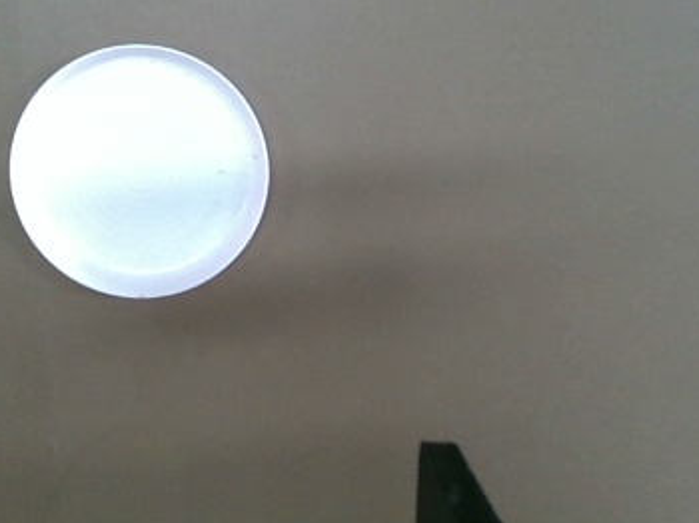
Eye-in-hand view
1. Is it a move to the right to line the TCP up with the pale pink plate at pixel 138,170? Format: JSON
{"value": false}
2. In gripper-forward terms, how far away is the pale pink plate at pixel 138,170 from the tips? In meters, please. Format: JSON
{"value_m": 0.411}
